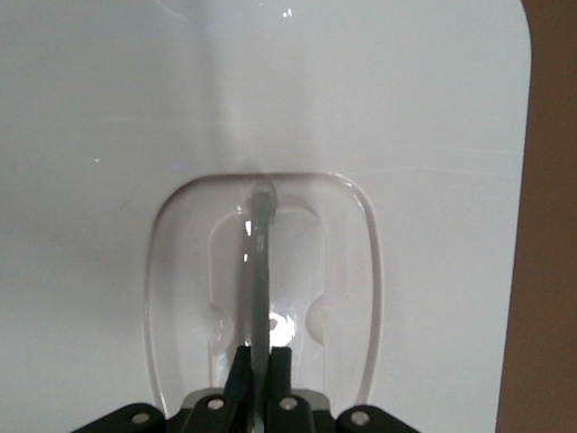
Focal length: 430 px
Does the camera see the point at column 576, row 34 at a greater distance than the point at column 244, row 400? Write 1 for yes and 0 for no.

1

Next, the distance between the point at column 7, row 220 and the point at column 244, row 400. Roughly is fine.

~13 cm.

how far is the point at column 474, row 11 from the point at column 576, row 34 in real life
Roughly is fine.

~24 cm.

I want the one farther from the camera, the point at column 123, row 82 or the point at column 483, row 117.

The point at column 483, row 117.

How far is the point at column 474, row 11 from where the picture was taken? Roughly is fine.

~20 cm.

